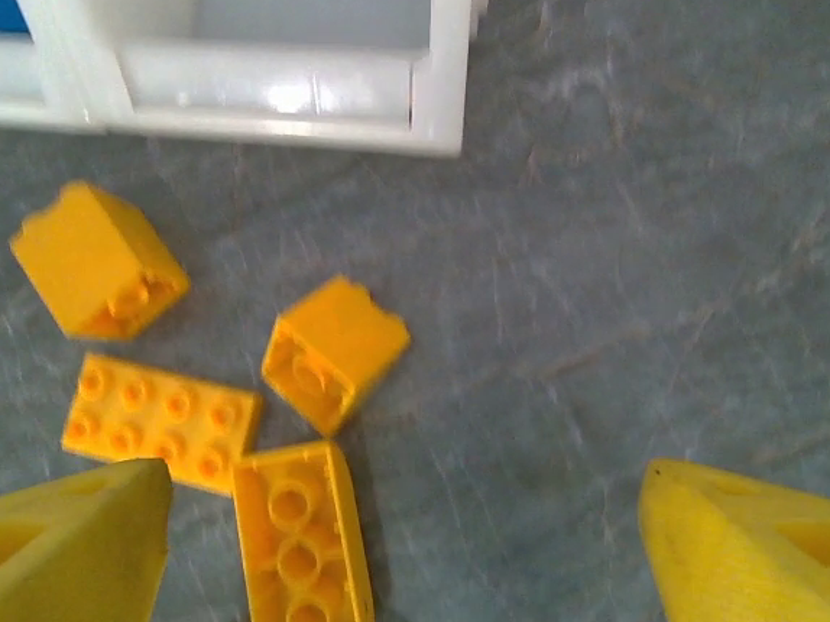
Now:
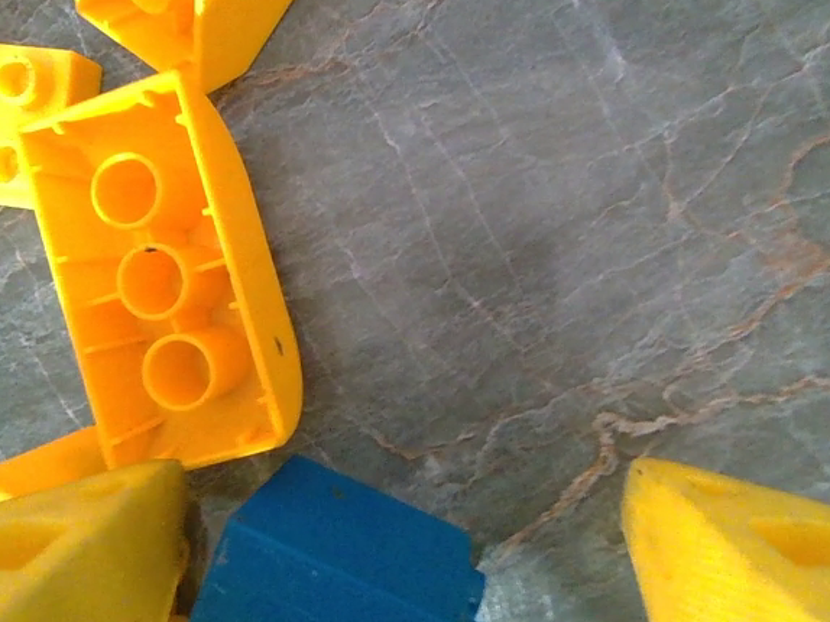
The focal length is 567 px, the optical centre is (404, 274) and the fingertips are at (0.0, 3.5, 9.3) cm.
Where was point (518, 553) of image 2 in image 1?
out of view
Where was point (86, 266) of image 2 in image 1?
[259, 548]
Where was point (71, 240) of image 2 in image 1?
[254, 532]
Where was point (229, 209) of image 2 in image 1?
[348, 523]
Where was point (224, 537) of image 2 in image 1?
out of view
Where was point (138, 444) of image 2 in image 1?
out of view
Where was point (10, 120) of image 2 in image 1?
[213, 436]
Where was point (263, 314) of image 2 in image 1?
[360, 586]
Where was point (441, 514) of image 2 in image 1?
out of view
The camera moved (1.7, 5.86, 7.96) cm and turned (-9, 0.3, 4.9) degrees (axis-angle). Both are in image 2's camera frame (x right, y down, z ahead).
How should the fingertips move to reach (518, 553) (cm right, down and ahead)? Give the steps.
Match in image 1: out of view, so can't triangulate
Depth: about 10.7 cm
Right of the camera = (x - centre x) * depth / focal length = (518 - 404) * 10.7 / 567 = 2.2 cm
Down from the camera = (y - centre y) * depth / focal length = (553 - 274) * 10.7 / 567 = 5.3 cm
From the fingertips = (right, down, depth) - fingertips = (2.2, 5.3, 10.7) - (0.0, 3.5, 9.3) = (2.2, 1.8, 1.4) cm
Between the fingers? no
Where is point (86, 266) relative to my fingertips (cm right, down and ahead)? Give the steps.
Match in image 1: (259, 548)
Lens distortion: small
Without the rotation = (259, 548) rotated by (9, -0.3, -4.9) degrees = (284, 456)
Disparity in x = 284 - 86 = 198 px
Pixels from centre = 284 - 404 = -120 px
Depth = (focal length * move right - pixels from centre * move ahead) / disparity = (567 * 1.7 - (-120) * 7.96) / 198 = (963.9 - (-955.2)) / 198 = 1919.1 / 198 = 9.7 cm
Right of the camera = (x - centre x) * depth / focal length = (86 - 404) * 9.7 / 567 = -5.4 cm
Down from the camera = (y - centre y) * depth / focal length = (266 - 274) * 9.7 / 567 = -0.1 cm
From the fingertips = (right, down, depth) - fingertips = (-5.4, -0.1, 9.7) - (0.0, 3.5, 9.3) = (-5.4, -3.6, 0.4) cm
Between the fingers? no
